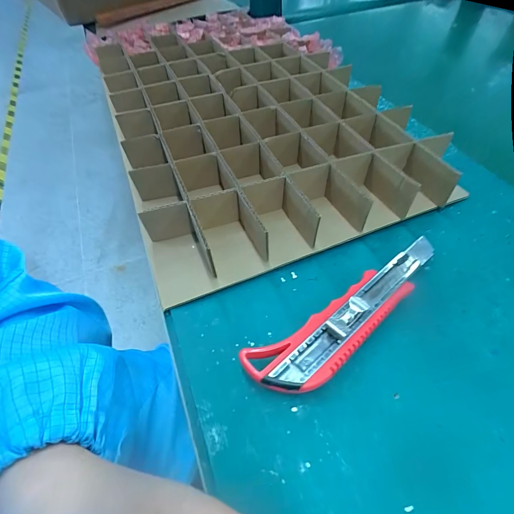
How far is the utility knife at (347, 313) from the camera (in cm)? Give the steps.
Edge pixels: (245, 371), (433, 252)
Actual span across the view ≈ 16.3 cm
Span in the image = sqrt((433 - 245)^2 + (371 - 252)^2) = 222 px
Focal length ≈ 310 px
Depth = focal length * actual span / span in the image = 310 * 16.3 / 222 = 22.8 cm
